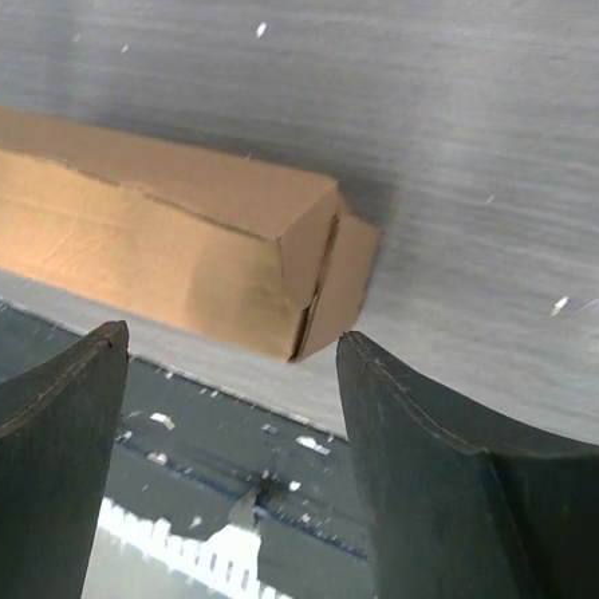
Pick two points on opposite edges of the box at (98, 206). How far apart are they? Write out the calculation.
Actual size: about 6.7 cm
Endpoints: (75, 292), (120, 131)
Size in pixels = sqrt((120 - 75)^2 + (292 - 131)^2) = 167 px
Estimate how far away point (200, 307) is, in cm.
17.8
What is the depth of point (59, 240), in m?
0.198
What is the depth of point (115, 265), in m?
0.190
